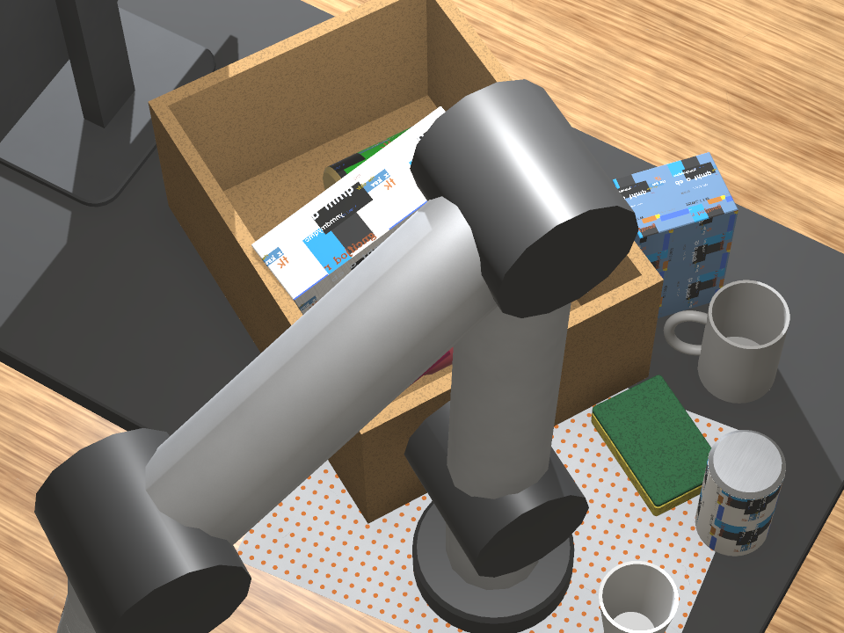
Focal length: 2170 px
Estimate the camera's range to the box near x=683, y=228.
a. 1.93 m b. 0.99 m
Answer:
a.
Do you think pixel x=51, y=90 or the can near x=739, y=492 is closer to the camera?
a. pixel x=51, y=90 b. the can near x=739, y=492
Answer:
b.
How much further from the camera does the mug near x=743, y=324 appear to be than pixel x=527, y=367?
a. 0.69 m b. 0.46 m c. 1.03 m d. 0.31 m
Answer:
b.
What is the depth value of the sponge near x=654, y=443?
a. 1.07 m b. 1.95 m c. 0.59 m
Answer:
b.
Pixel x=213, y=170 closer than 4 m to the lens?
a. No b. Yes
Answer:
b.
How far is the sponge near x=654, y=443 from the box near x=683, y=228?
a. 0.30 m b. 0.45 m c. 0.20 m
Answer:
c.
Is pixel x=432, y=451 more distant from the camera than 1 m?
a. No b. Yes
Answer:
b.
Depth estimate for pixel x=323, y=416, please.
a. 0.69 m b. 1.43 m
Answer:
b.
